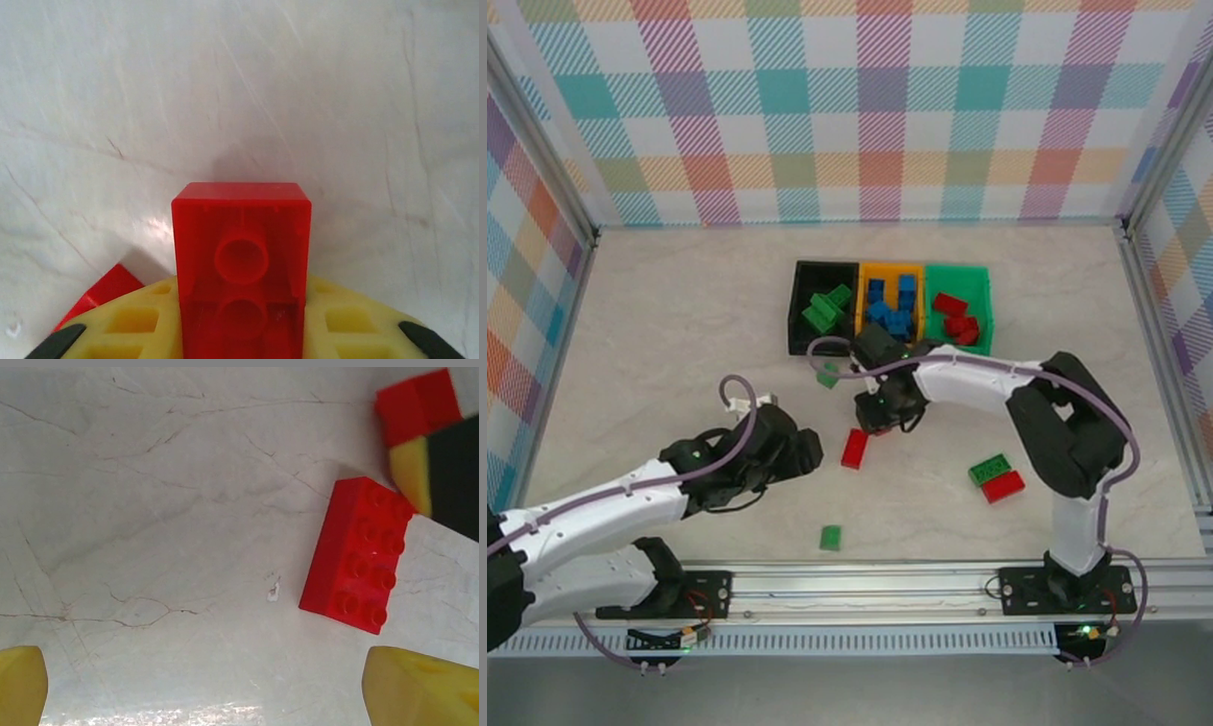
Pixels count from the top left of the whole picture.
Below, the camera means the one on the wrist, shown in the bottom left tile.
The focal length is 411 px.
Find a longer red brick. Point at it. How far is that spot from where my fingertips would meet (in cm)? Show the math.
Where the fingertips would meet: pixel (205, 669), depth ~ 9.3 cm
Longer red brick: pixel (356, 558), depth ~ 17.4 cm
Forward = object depth - fingertip depth = 17.4 - 9.3 = 8.1 cm
Right of the fingertips ~ 6.5 cm
Down from the fingertips ~ -1.6 cm
Total distance = sqrt(forward**2 + right**2 + down**2) = sqrt(8.1**2 + 6.5**2 + (-1.6)**2) = 10.5 cm
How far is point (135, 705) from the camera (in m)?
0.155
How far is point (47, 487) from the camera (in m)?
0.146
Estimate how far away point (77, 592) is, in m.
0.149
